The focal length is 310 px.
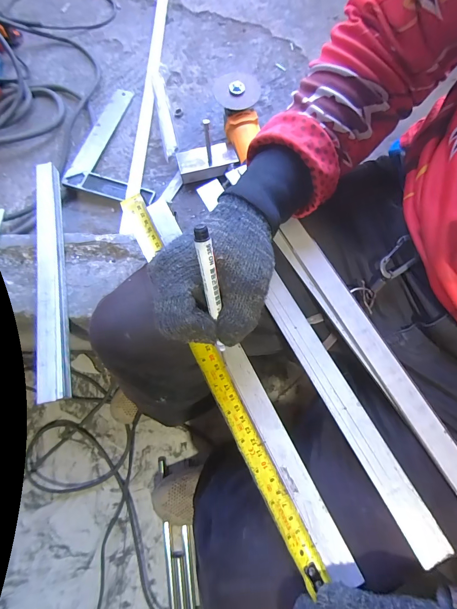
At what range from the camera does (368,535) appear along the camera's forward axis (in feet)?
0.776

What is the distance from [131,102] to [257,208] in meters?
0.675

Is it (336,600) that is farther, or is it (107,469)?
(107,469)

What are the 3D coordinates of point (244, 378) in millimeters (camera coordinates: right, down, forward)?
(14, 66, 277)

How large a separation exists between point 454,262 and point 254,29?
34.52 inches

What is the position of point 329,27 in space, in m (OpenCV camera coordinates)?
(0.262, -0.717, 0.799)

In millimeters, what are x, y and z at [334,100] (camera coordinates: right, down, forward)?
(88, -170, 257)

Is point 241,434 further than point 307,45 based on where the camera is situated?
No

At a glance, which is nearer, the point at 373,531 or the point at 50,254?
the point at 373,531

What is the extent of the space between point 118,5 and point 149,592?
142.9 cm

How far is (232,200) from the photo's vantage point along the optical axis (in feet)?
0.810

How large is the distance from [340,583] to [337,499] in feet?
0.177

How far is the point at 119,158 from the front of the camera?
0.677 m

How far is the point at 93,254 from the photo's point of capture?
0.495 meters

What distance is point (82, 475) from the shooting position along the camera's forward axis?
72.6cm

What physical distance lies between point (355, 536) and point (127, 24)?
1125 mm

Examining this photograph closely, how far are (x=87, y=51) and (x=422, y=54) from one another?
0.841 m

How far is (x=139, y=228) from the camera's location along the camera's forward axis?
0.326 m

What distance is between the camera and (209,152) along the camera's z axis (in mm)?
615

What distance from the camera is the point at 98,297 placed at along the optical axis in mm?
466

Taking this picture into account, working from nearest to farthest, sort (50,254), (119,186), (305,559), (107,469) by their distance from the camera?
(305,559) < (50,254) < (119,186) < (107,469)

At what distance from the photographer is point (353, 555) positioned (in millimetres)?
235

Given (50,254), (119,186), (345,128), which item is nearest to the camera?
(345,128)
